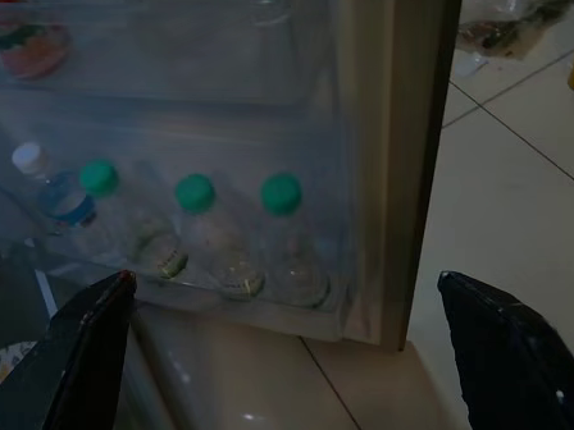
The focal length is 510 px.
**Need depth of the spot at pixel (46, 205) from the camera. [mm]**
525

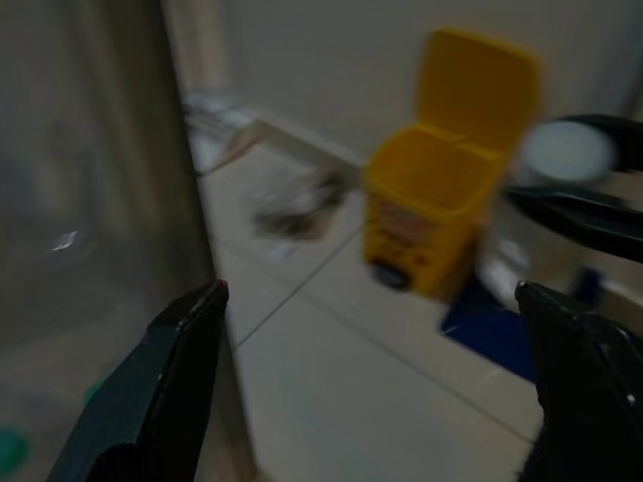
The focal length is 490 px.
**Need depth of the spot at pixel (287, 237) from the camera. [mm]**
1229

